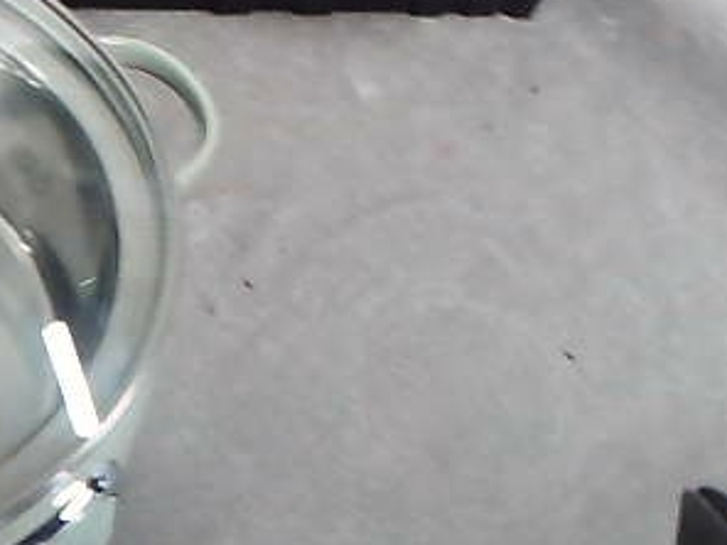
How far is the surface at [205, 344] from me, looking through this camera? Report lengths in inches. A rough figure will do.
19
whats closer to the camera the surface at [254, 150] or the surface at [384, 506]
surface at [384, 506]
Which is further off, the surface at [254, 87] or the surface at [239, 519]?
surface at [254, 87]
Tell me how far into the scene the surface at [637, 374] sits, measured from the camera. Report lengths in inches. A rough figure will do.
23
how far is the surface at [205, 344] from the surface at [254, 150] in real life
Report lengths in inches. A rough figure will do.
5
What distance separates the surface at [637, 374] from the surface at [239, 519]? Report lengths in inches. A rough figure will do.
9
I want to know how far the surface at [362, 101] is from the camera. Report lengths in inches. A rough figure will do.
24
